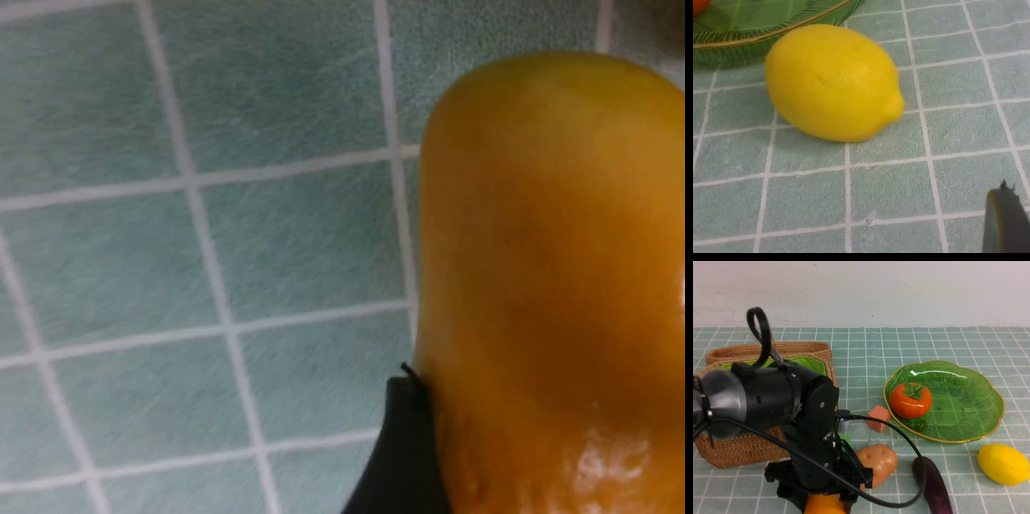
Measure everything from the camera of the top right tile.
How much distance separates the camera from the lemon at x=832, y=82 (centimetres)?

I'd say 26.2 cm.

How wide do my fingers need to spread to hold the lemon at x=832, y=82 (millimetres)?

I'd estimate 77 mm.

